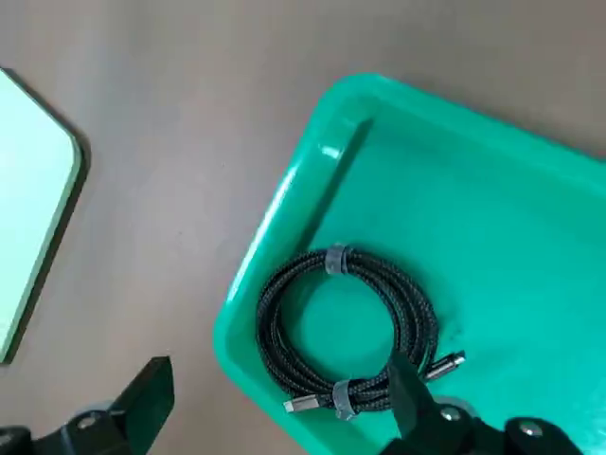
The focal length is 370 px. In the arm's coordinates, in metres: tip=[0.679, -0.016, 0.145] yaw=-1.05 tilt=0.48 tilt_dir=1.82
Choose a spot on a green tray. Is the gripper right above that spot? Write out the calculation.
Green tray: at (487, 209)
Spot straight below the gripper: (375, 301)
Error right in the image ~ 0.078 m
Error up in the image ~ 0.068 m
Image right, in the arm's axes = (cos(yaw), sin(yaw)) = (cos(-1.05), sin(-1.05)) = (0.498, -0.867)
Image up, in the arm's axes = (-sin(yaw), cos(yaw)) = (0.867, 0.498)
Move = error right * image right + error up * image up = 0.078 * (0.498, -0.867) + 0.068 * (0.867, 0.498) = (0.098, -0.034) m
New position = tip + move = (0.679, -0.016) + (0.098, -0.034) = (0.777, -0.050) m
Distance to move = sqrt(0.098**2 + (-0.034)**2) = 0.104 m
Lined up (within 0.02 m)? 0.104 >= 0.02, so no
